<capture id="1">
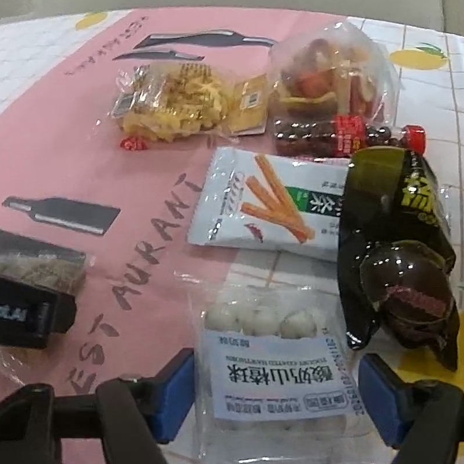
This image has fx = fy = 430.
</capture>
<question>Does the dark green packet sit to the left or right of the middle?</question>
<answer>right</answer>
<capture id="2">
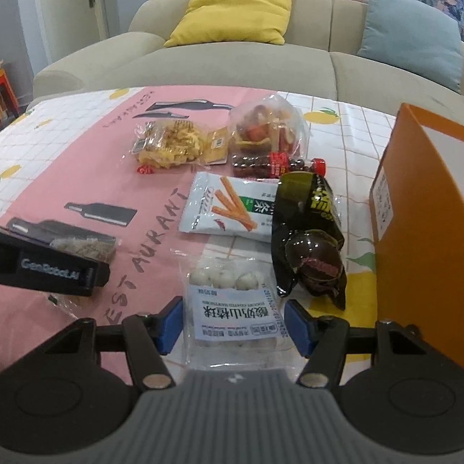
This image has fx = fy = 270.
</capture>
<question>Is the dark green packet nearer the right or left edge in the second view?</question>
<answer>right</answer>
